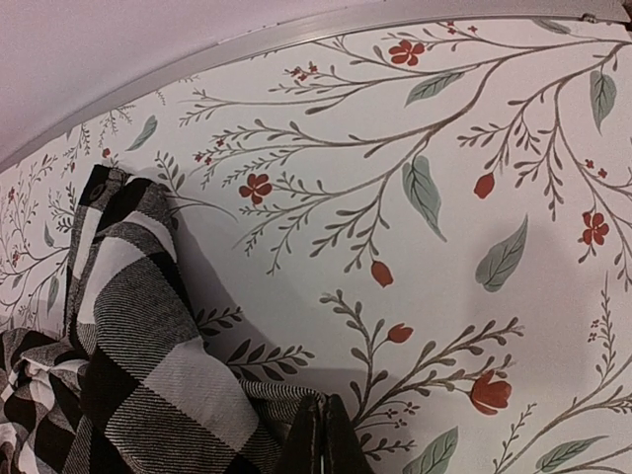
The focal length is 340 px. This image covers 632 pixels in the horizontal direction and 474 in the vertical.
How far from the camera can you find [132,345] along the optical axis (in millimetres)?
94

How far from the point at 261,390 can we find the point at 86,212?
144mm

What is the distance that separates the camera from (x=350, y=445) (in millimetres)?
65

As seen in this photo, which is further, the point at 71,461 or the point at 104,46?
the point at 104,46

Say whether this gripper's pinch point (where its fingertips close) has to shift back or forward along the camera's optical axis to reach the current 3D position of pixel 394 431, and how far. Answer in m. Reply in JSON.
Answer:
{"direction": "forward", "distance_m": 0.018}

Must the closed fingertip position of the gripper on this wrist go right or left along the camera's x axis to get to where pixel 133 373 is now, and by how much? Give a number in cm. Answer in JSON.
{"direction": "left", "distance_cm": 6.0}

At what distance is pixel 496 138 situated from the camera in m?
0.117

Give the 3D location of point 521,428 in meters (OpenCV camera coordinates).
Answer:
(0.077, 0.073, 0.096)

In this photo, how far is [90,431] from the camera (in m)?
0.084

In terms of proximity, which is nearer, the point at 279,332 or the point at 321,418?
the point at 321,418

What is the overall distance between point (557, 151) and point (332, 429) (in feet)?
0.419

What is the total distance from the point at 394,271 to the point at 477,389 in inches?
2.18

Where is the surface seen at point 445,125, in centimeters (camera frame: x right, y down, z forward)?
(5.2, -4.4, 12.5)

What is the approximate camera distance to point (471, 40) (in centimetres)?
12.6

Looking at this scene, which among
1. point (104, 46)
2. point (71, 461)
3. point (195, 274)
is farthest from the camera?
point (104, 46)

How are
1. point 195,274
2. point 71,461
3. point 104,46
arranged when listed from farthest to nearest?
point 104,46, point 195,274, point 71,461

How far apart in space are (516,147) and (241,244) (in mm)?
122

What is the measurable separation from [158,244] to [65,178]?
154 millimetres

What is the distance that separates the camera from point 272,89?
0.153m

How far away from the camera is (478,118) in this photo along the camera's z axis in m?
0.121

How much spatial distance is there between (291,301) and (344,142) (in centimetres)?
6.9

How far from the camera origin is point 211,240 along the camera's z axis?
0.149m

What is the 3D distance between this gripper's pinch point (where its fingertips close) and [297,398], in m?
0.021

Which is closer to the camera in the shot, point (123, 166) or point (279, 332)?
point (279, 332)

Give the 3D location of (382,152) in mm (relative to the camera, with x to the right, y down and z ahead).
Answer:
(26, -33, 131)

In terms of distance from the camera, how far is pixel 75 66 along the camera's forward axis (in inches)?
7.18

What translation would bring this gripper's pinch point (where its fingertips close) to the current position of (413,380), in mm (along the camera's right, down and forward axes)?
(34, 1, 20)
